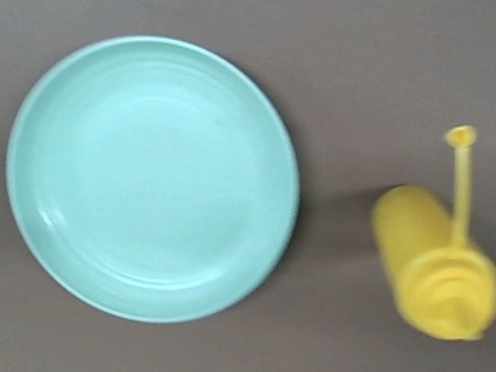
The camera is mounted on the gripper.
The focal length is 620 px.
### Is the mint-green plate at <155, 166> small enough across to fit a 33 centimeters opening?
Yep.

### Can you tell how far the mint-green plate at <155, 166> is from the camera?
Around 43.5 centimeters.

